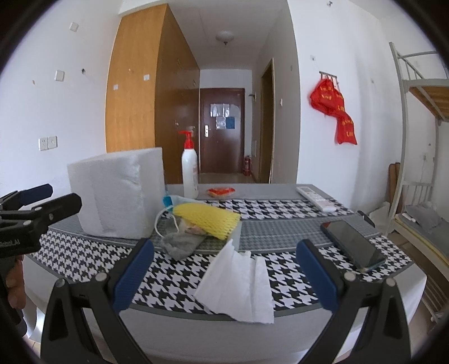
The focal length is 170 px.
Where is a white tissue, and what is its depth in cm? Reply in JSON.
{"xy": [234, 286], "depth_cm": 19.7}
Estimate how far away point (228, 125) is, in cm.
373.6
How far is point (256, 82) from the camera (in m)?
2.902
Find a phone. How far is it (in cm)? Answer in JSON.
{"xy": [364, 254], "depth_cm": 21.5}
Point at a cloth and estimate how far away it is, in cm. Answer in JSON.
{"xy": [178, 245], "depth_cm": 26.6}
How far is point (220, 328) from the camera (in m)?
0.143
